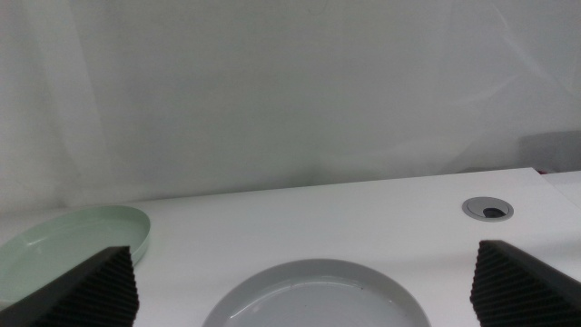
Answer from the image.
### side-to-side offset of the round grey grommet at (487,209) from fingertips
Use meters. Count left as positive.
-0.231

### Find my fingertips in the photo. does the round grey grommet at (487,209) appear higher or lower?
higher

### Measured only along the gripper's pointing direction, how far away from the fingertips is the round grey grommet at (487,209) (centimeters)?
35.3

